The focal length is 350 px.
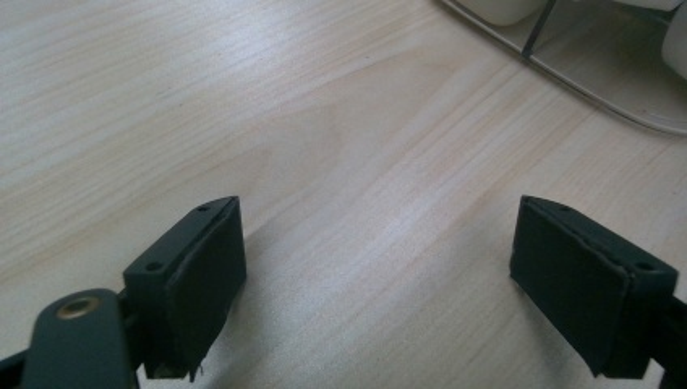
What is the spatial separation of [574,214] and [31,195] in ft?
0.522

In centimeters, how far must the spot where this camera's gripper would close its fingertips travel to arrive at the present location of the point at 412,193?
1.5

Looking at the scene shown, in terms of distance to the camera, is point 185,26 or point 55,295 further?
point 185,26

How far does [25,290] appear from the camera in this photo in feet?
0.329

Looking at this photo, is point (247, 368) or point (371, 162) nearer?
point (247, 368)

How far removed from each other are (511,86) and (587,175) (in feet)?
0.147

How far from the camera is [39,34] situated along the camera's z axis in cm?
15.4

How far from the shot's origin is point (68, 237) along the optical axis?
108 millimetres

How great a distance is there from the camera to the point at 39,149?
124 millimetres

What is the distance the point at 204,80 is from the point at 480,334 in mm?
133

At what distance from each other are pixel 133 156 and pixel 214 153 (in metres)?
0.029

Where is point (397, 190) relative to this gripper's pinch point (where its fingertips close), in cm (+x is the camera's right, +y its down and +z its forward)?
(0.8, -0.9, 0.3)

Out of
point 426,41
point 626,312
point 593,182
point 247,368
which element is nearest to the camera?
point 626,312

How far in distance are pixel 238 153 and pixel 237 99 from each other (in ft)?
0.084

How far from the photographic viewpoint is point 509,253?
0.106m

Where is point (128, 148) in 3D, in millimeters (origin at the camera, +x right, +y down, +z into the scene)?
(-77, -17, 125)

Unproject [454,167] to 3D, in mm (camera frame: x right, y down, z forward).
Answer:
(38, -9, 121)

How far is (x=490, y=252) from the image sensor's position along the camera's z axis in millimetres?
106

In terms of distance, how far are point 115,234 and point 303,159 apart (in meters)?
0.064

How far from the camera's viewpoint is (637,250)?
64 mm

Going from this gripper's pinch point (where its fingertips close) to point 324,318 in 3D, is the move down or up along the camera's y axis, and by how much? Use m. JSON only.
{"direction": "down", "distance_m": 0.027}

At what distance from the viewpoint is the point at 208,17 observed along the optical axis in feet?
0.527

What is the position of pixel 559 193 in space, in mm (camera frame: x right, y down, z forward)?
(71, 0, 116)

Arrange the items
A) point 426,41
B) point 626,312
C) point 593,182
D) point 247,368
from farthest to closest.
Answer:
point 426,41, point 593,182, point 247,368, point 626,312

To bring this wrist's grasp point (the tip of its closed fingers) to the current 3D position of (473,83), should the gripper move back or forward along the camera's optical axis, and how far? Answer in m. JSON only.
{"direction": "forward", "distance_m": 0.026}

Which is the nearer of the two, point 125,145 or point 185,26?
point 125,145

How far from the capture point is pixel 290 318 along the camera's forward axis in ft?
0.318
